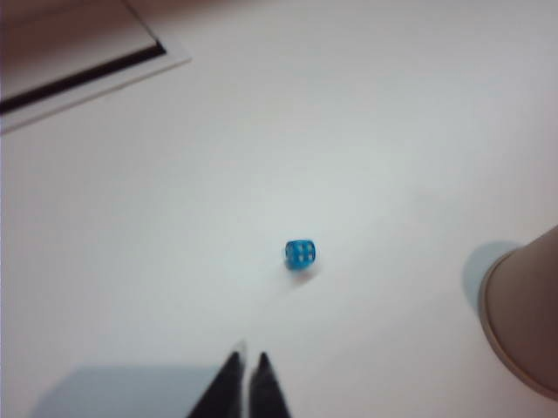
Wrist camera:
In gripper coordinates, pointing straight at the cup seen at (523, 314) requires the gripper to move down.
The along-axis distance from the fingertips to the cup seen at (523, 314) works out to 5.9 centimeters.
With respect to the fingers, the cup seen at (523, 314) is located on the right.
